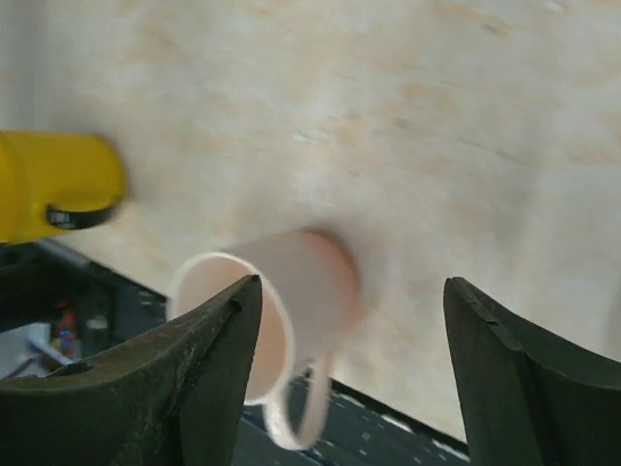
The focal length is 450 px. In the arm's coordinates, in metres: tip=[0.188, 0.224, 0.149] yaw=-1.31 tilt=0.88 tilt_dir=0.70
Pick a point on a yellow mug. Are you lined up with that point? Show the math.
Yellow mug: at (62, 179)
Spot straight below the gripper: (458, 240)
Gap right in the image: about -0.289 m
Gap up in the image: about 0.035 m
Image right, in the arm's axes = (cos(yaw), sin(yaw)) = (cos(-1.31), sin(-1.31)) = (0.258, -0.966)
Image up, in the arm's axes = (-sin(yaw), cos(yaw)) = (0.966, 0.258)
Move = gap right * image right + gap up * image up = -0.289 * (0.258, -0.966) + 0.035 * (0.966, 0.258) = (-0.041, 0.288) m
Target = tip + move = (0.188, 0.224) + (-0.041, 0.288) = (0.147, 0.512) m
Length of the move = sqrt((-0.041)^2 + 0.288^2) = 0.291 m
Lined up (within 0.02 m)? 0.291 >= 0.02, so no
